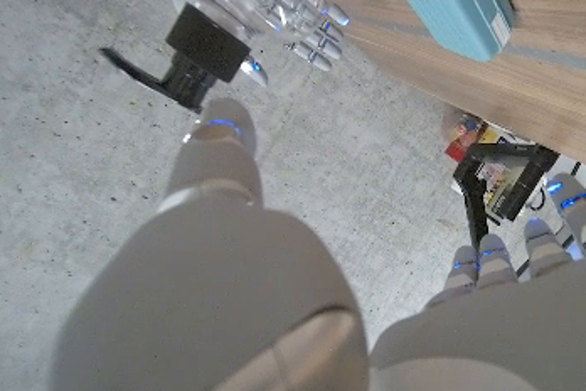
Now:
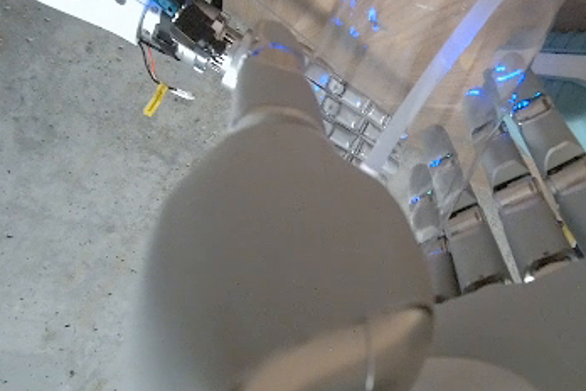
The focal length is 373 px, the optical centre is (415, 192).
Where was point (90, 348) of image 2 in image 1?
[16, 208]
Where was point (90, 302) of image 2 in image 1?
[11, 162]
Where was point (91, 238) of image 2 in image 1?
[5, 95]
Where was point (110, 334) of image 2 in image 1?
[37, 196]
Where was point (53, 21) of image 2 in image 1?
out of view
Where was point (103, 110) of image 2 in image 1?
out of view
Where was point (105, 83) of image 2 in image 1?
out of view
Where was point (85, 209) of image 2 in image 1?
out of view
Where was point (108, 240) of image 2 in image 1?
[25, 99]
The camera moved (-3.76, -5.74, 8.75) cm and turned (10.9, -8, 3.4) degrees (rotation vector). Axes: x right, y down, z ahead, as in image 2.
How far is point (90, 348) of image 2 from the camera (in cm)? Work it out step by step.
In image 1: (16, 208)
Lens distortion: small, but non-square pixels can throw off triangulation
Depth ~ 72.6 cm
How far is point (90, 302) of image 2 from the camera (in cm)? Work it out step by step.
In image 1: (11, 162)
Lens distortion: small, but non-square pixels can throw off triangulation
Depth ~ 71.1 cm
